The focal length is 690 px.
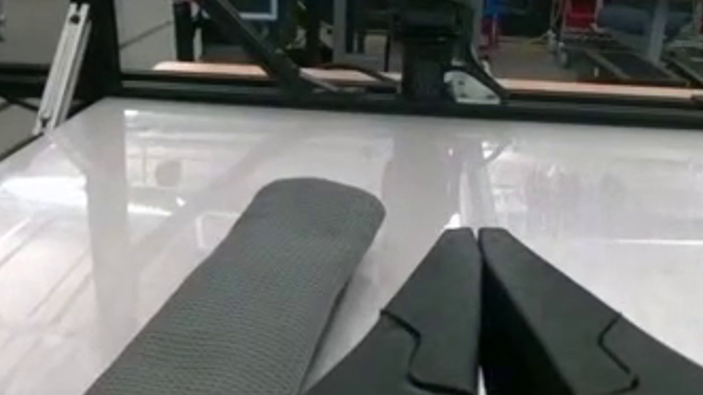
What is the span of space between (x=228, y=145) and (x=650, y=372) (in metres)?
0.603

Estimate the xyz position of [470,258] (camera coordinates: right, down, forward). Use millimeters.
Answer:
(16, 8, 93)

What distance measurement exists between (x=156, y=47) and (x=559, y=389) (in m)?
3.864

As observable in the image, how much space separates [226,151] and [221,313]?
0.289 metres

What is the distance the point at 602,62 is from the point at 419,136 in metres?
2.030

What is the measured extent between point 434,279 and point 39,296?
0.385 meters

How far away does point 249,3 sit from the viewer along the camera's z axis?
106.47 inches

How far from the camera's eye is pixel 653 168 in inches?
24.26

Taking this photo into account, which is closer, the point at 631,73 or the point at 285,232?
the point at 285,232

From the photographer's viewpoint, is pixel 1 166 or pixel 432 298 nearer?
pixel 432 298

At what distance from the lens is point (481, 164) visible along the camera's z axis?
0.618 m

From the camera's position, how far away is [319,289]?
0.382 meters

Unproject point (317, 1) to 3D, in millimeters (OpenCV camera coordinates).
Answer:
(-139, -823, 2847)

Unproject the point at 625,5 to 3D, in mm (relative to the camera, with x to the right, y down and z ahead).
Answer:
(1483, -1037, 3540)

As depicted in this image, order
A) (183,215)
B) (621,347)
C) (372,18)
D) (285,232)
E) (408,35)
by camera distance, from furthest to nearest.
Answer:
1. (372,18)
2. (408,35)
3. (183,215)
4. (285,232)
5. (621,347)

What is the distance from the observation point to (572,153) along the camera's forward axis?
65.1cm

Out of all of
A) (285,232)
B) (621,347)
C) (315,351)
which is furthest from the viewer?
(285,232)

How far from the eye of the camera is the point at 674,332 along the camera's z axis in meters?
0.392

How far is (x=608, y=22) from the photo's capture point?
3660mm

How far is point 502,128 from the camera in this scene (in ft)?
2.332

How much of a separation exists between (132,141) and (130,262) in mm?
225

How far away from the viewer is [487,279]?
0.089 m

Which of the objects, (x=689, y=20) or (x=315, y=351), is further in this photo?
(x=689, y=20)
